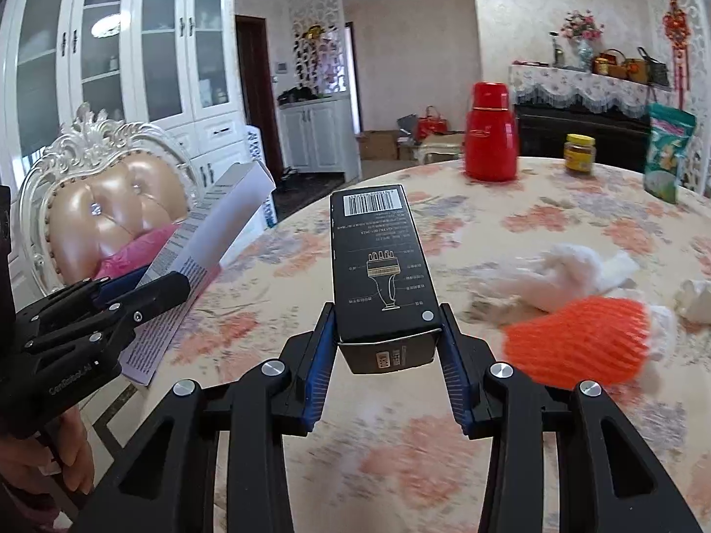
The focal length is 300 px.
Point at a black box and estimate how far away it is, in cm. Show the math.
Position in the image: (384, 296)
Opposite edges: (333, 283), (429, 274)
Size in the image = sqrt((429 - 333)**2 + (283 - 274)**2) = 96 px
Real size ~ 3.8 cm
Distance = focal length * real size / size in the image = 300 * 3.8 / 96 = 11.9 cm
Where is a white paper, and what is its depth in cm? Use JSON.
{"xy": [194, 252], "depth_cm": 14.9}
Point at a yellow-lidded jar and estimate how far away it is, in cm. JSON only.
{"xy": [580, 148], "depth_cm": 65.4}
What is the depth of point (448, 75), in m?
3.53
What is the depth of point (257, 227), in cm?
208.4
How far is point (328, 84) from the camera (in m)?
3.17
